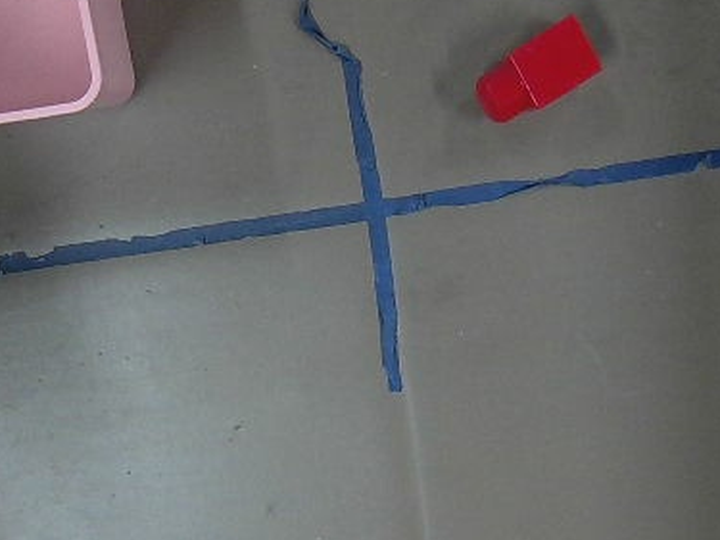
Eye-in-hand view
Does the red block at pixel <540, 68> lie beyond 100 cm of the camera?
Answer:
No.
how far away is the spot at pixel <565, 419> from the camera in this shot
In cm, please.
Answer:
50.0 cm.
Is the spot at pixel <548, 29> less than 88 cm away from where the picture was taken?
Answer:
Yes.
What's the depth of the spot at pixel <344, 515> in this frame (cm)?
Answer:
50.6 cm.
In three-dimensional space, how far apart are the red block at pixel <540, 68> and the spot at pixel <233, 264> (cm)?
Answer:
18.8 cm.
